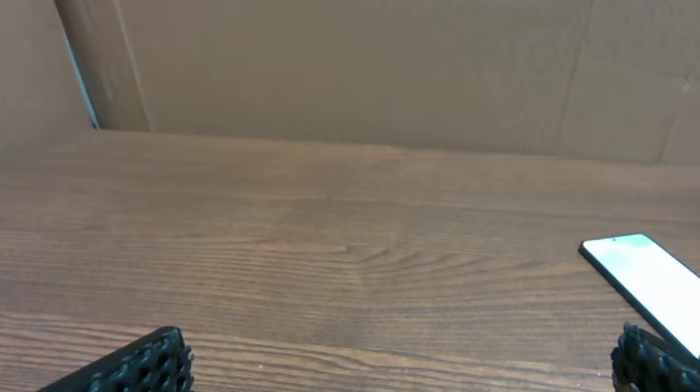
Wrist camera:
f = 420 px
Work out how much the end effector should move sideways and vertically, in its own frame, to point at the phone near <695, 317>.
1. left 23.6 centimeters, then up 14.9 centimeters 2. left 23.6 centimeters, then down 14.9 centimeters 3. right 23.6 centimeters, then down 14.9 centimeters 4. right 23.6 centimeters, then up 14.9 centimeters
3
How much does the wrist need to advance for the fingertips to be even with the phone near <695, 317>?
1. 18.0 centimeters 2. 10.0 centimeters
1
